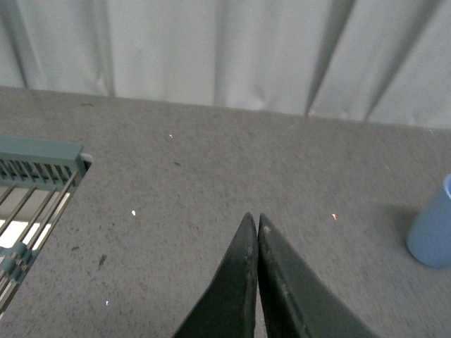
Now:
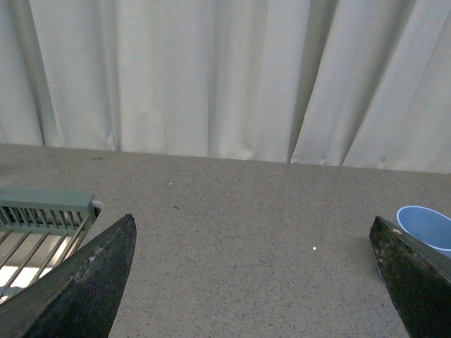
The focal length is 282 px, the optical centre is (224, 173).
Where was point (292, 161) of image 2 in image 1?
[310, 114]
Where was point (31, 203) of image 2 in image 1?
[12, 154]
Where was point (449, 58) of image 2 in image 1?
out of view
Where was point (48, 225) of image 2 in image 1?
[34, 179]
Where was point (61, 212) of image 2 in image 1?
[47, 165]
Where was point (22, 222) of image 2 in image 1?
[5, 174]
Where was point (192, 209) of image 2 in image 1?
[195, 166]
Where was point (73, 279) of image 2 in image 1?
on the gripper
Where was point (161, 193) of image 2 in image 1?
[159, 146]
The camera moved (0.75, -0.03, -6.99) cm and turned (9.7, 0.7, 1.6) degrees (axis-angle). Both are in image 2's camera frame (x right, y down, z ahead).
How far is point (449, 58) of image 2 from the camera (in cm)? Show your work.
In image 1: out of view, so can't triangulate
Depth ≈ 53.5 cm
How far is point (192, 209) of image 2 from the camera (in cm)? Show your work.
In image 1: (195, 166)
Lens distortion: small
Corrected for the turn = (195, 166) rotated by (-9.7, -0.7, -1.6) degrees = (192, 215)
Parallax in y = 215 - 209 = 6 px, too small to triangulate
Depth ≈ 51.3 cm
